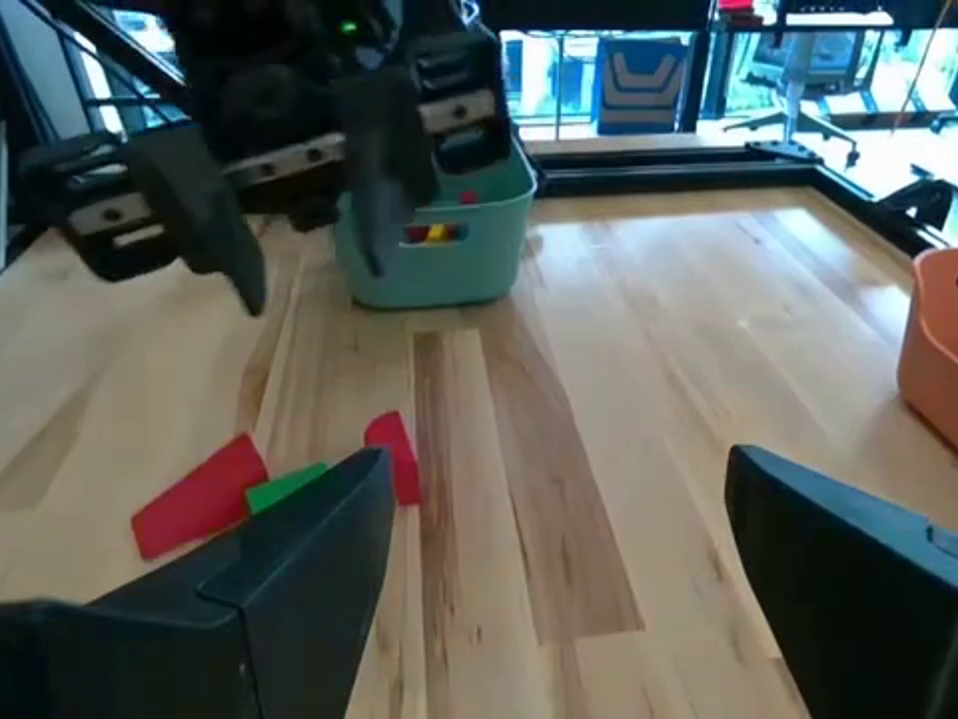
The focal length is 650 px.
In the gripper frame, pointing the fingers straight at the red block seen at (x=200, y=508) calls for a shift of 15.1 centimetres to the left and 11.0 centimetres down.
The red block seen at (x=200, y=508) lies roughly 24.3 centimetres from the fingertips.
